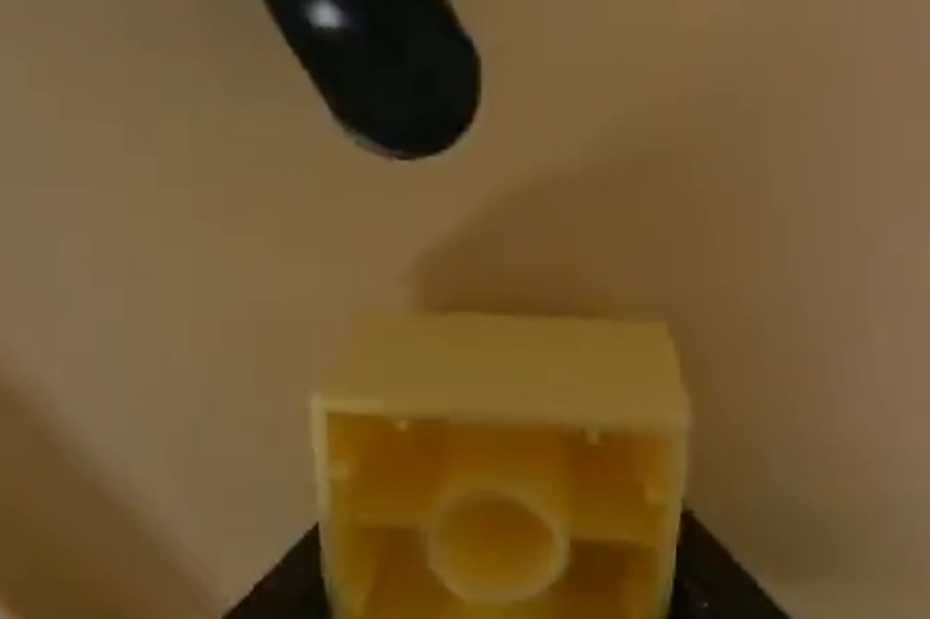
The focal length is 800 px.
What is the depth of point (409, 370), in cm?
7.6
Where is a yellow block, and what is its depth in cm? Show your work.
Location: (502, 372)
Opposite edges: (317, 526), (679, 526)
Span in the image = 679 - 317 = 362 px
True span ≈ 3.3 cm
Depth = focal length × true span / span in the image = 800 × 3.3 / 362 = 7.3 cm
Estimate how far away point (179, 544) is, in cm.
10.8
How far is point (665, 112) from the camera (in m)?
0.08
